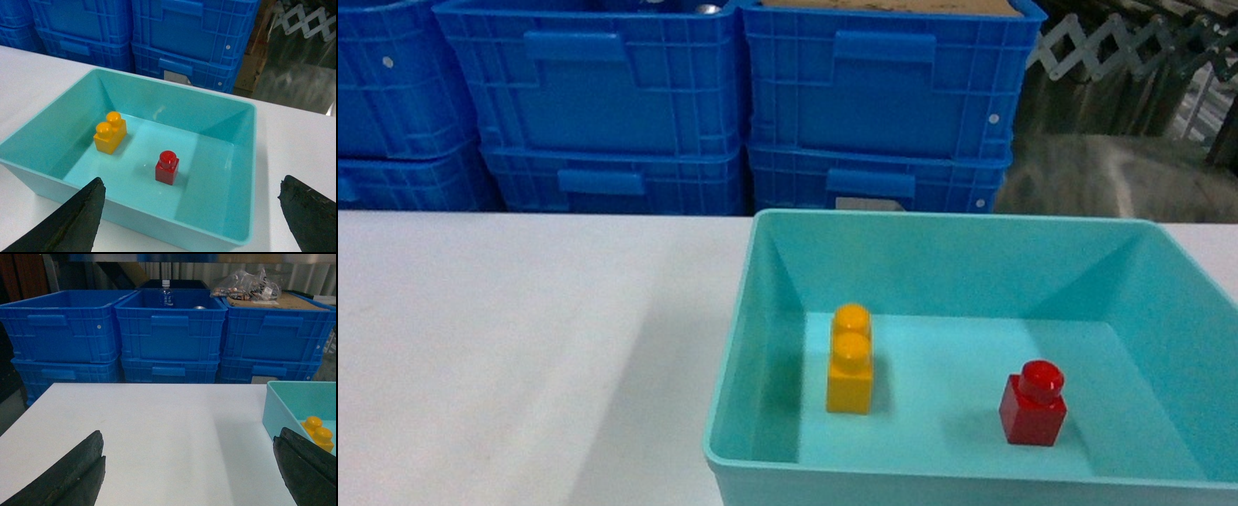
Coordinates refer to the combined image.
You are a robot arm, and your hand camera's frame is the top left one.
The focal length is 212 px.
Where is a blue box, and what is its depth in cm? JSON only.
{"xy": [142, 217], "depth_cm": 23.1}
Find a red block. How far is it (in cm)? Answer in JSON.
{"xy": [167, 168], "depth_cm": 32.7}
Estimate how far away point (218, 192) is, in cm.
35.0
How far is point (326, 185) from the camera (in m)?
0.378
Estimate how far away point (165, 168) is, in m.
0.329
